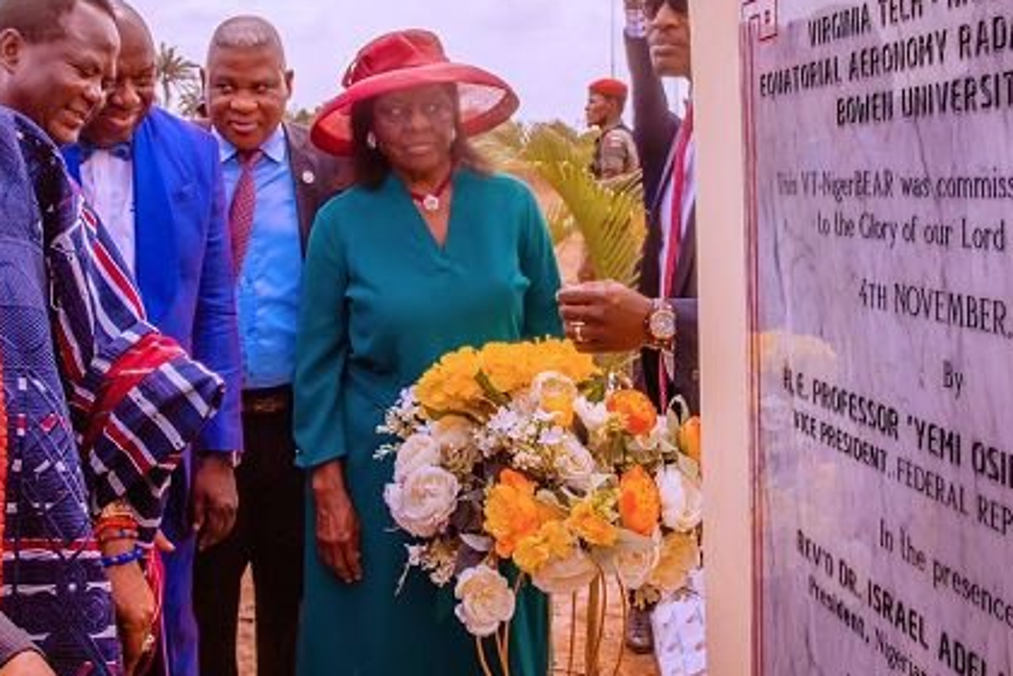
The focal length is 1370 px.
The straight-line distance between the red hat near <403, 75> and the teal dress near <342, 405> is 61 cm.
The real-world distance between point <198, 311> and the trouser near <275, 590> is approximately 67 cm.
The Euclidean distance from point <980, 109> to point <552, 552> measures 92 cm.
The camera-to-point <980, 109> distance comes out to 124 cm.
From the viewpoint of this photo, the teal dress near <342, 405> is 252 cm away.
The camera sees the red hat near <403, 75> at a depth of 251 cm.
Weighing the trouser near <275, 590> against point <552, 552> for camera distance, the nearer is point <552, 552>.
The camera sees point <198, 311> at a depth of 266 cm.
